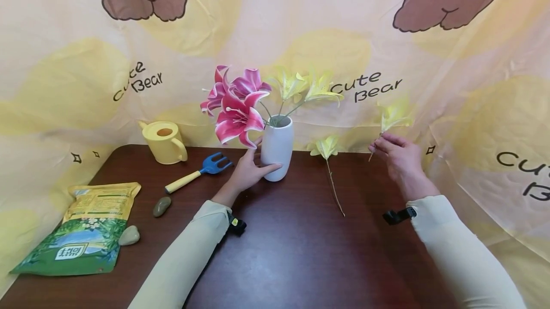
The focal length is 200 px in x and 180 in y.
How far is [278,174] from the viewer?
0.580 meters

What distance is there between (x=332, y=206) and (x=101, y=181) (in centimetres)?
65.3

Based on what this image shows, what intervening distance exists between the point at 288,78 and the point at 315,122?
0.675ft

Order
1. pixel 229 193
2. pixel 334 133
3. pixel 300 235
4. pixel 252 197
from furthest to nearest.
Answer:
pixel 334 133 > pixel 252 197 > pixel 300 235 > pixel 229 193

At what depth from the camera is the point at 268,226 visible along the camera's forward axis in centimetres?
52.1

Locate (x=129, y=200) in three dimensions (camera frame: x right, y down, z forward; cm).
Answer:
(-37.1, 13.3, 53.2)

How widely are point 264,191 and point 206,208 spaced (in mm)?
201

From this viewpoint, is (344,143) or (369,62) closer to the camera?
(369,62)

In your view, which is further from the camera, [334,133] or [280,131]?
[334,133]

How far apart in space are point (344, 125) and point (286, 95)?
257 millimetres

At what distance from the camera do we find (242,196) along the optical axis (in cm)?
58.6

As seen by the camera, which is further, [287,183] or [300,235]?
[287,183]

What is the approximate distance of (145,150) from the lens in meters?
0.702

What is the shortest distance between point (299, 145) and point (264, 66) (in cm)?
30.8

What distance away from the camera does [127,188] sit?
1.816 ft

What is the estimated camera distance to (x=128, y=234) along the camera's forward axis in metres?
0.461

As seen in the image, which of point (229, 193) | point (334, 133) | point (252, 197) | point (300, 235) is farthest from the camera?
point (334, 133)

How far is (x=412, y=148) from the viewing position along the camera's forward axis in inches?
17.84

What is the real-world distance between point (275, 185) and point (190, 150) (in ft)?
1.091

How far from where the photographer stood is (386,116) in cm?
51.6

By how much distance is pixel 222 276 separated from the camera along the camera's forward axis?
1.431 ft

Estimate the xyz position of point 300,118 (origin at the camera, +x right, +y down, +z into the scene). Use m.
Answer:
(0.090, -0.124, 0.625)

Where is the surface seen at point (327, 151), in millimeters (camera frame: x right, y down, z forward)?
(184, -12, 656)
